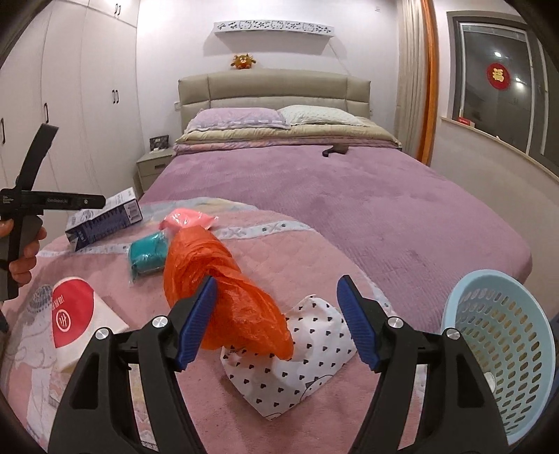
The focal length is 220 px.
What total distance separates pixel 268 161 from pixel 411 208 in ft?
2.381

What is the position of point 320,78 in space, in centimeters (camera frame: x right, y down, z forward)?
(39.5, -142.0, 167.3)

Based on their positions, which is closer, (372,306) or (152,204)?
(372,306)

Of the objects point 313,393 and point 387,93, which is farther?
point 387,93

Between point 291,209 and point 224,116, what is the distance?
3.618 ft

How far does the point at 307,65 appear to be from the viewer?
170.7 centimetres

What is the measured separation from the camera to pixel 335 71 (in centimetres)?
177.0

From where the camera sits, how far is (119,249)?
0.702 feet

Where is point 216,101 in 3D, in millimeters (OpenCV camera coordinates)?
(-560, -1114, 1625)

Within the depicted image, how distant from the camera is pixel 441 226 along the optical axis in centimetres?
59.4

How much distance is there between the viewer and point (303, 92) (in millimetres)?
1718

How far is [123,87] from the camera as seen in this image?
1243mm

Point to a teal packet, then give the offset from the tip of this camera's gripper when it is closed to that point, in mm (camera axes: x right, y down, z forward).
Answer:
[149, 257], offset (-130, -6, 55)

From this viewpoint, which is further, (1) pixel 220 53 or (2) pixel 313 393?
(1) pixel 220 53

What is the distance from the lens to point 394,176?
3.162 ft

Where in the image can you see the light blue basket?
[503,346]

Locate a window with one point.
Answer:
(500, 84)

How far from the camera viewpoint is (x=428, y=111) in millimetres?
1527

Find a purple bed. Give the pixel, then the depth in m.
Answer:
(349, 196), 0.755 m

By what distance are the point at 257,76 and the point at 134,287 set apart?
1990 millimetres

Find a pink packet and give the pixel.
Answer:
(189, 218)

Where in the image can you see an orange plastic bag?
(224, 293)
